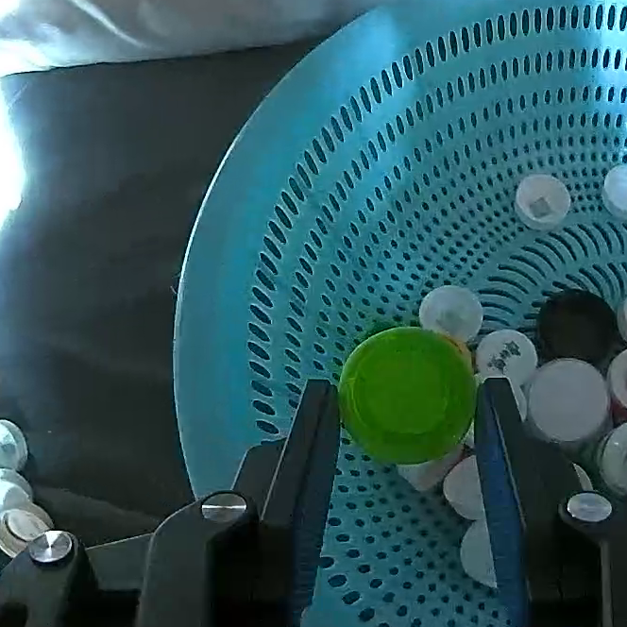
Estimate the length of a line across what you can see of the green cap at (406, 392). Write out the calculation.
Real span ≈ 2.9 cm
Endpoints: (406, 327), (406, 464)
Span in pixels = 464 − 327 = 137 px
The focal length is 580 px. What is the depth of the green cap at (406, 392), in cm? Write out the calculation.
Depth = focal length × real span / span in pixels = 580 × 2.9 / 137 = 12.3 cm
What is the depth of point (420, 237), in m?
0.303
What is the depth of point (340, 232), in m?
0.257
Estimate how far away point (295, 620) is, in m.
0.065
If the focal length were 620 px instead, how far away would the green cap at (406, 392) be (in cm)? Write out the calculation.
Depth = focal length × real span / span in pixels = 620 × 2.9 / 137 = 13.1 cm
